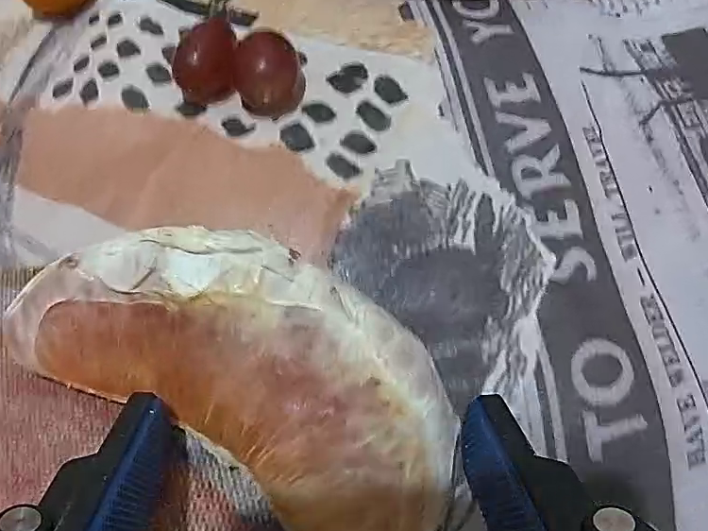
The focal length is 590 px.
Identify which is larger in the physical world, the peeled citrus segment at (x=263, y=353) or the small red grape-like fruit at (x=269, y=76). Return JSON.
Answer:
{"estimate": "peeled citrus segment"}
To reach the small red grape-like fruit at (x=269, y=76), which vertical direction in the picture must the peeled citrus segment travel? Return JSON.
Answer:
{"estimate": "up"}
